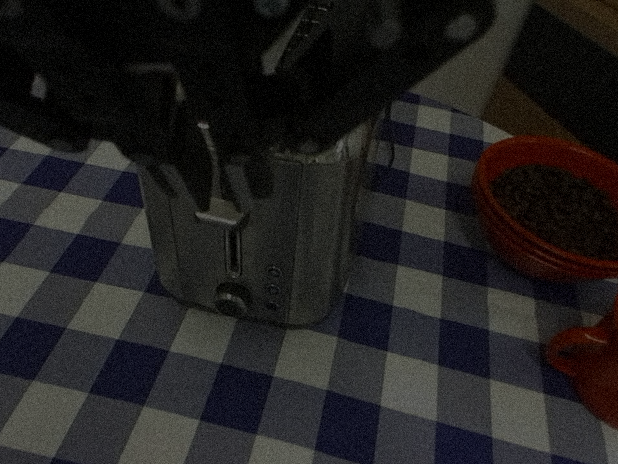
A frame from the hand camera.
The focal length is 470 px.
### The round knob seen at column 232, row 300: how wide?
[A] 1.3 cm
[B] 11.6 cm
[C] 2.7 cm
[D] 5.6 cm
C

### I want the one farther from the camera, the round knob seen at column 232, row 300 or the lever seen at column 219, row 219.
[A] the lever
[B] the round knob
B

